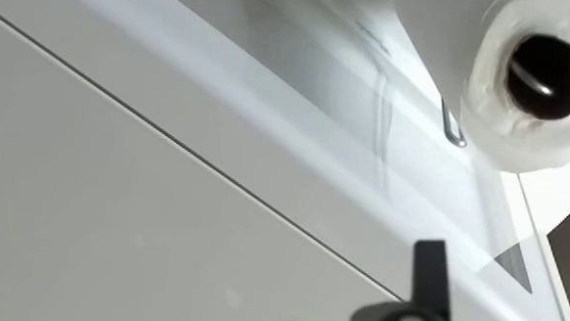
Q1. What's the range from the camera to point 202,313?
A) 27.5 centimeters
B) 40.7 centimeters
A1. B

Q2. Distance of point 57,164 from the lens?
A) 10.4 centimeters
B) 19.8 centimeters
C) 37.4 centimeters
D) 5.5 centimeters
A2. C

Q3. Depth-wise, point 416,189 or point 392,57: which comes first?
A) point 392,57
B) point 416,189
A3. B

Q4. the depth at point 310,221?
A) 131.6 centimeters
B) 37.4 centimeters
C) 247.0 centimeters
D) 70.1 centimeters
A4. B

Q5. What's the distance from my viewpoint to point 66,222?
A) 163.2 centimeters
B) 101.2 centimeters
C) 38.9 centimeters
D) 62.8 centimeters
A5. C

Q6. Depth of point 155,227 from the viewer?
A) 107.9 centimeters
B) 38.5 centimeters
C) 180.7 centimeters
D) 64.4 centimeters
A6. B

